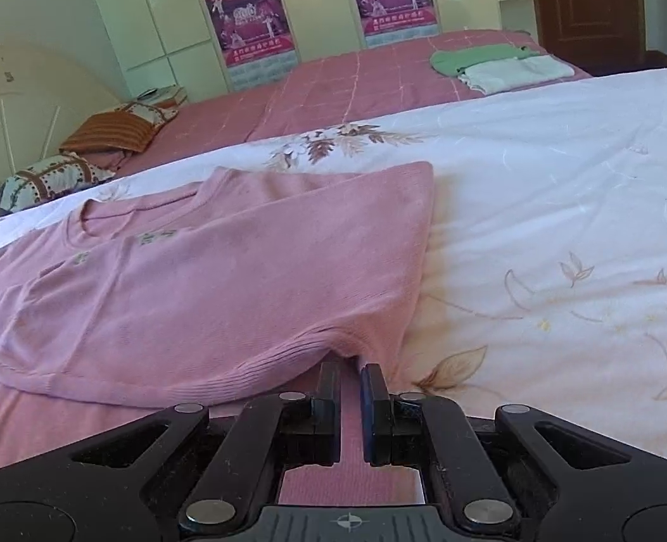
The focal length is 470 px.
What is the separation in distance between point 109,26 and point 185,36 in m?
0.454

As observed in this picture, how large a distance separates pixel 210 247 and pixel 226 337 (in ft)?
0.303

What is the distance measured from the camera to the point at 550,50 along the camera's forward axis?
245.6cm

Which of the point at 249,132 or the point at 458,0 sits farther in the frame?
the point at 458,0

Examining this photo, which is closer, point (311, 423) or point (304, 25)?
point (311, 423)

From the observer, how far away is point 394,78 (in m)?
1.330

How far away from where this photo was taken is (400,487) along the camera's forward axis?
0.512 feet

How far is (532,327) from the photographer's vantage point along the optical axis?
0.639 feet

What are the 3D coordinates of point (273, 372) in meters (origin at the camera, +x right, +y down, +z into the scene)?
(-0.026, 0.043, 0.196)

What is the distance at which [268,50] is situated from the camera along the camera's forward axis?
2208 mm

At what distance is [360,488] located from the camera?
15.9cm

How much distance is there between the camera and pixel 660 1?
82.42 inches

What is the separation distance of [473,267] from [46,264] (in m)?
0.371

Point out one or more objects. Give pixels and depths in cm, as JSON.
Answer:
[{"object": "white floral quilt", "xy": [635, 203], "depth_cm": 23.4}, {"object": "pink sweater", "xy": [198, 279], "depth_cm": 28.8}]

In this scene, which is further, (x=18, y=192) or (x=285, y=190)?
(x=18, y=192)

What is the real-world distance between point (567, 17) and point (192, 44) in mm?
2195

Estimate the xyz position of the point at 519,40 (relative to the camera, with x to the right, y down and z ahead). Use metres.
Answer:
(0.664, -0.827, 1.459)

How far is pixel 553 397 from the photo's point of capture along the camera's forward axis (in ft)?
0.540
